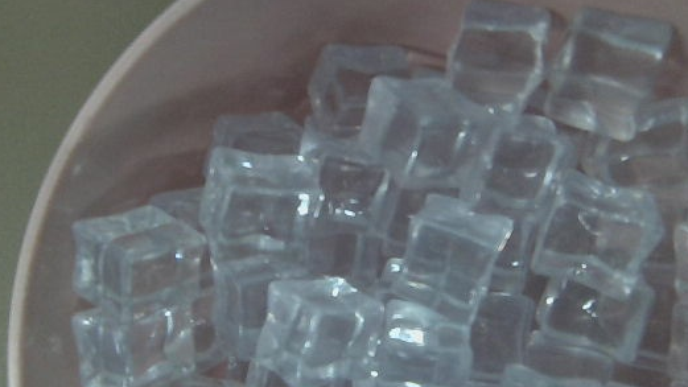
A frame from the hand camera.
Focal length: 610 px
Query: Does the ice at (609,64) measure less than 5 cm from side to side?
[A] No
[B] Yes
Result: [B] Yes
